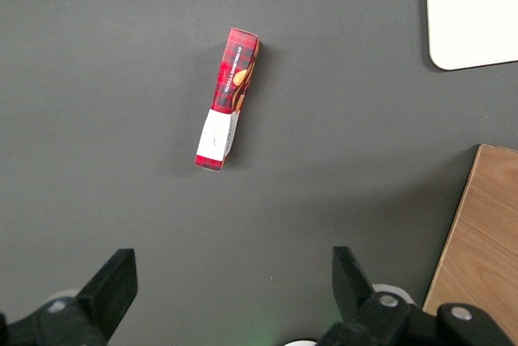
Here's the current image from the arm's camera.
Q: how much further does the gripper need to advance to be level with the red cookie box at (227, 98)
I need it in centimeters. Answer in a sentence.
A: The forward distance from the fingertips along the gripper's pointing direction to the red cookie box at (227, 98) is 33.8cm.
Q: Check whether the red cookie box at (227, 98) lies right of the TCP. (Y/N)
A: N
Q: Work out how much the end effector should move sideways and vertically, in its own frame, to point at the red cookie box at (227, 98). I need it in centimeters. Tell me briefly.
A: Shift 2.8cm to the left and 6.0cm up.
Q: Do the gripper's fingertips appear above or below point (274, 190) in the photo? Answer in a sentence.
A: The gripper's fingertips appear below point (274, 190) in the photo.
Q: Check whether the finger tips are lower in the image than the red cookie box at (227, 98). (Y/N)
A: Y.
